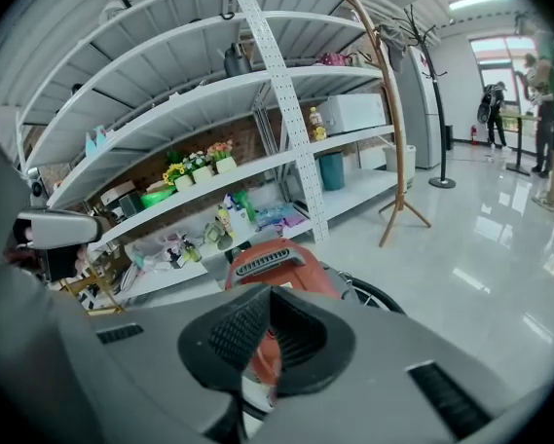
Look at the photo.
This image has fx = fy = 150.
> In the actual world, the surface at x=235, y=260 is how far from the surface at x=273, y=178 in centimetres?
114.5
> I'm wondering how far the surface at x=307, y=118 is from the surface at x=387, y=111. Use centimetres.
133.9
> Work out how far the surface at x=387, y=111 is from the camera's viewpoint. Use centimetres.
143.0
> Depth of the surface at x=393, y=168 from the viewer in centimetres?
112.5
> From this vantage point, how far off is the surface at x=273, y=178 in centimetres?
137.6
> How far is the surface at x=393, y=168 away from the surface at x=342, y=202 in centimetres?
75.4
